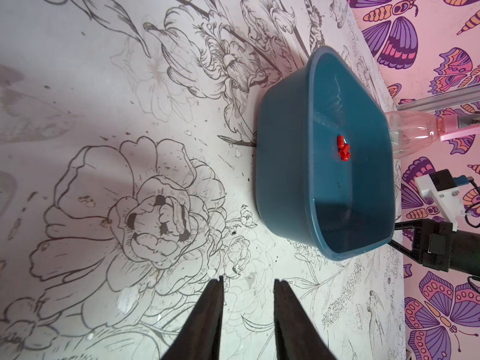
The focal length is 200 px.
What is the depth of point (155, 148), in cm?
13.1
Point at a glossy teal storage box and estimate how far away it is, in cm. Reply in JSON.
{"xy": [326, 201], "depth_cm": 26.7}
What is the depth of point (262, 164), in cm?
17.3
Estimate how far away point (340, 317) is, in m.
0.295
